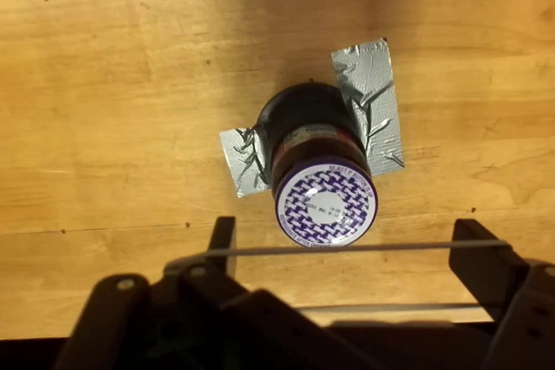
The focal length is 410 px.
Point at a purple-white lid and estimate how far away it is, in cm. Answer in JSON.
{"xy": [326, 194], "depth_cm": 24.6}
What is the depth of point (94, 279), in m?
0.45
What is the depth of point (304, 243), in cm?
26.3
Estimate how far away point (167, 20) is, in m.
0.34
